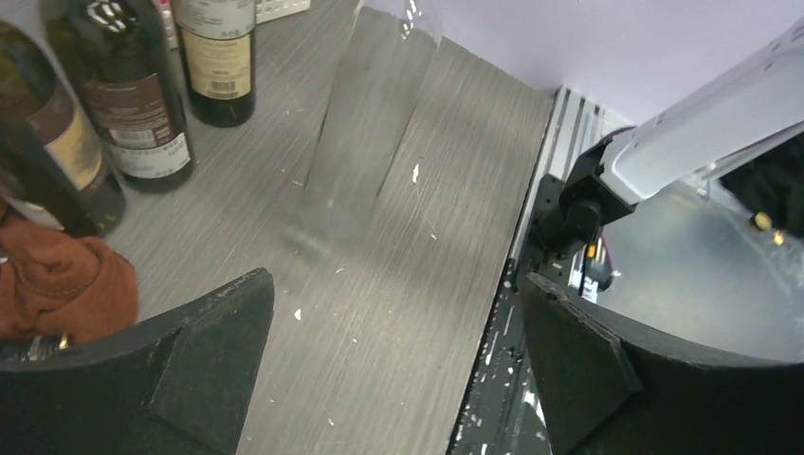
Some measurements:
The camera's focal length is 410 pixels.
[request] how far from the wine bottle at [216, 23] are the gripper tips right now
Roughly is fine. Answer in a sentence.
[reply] I estimate 326 millimeters.
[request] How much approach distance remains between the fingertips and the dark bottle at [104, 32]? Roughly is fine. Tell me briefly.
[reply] Looks like 187 millimeters.
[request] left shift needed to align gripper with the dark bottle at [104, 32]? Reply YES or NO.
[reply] YES
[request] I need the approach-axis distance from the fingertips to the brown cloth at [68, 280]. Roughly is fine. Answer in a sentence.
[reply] The brown cloth is 100 millimeters ahead.
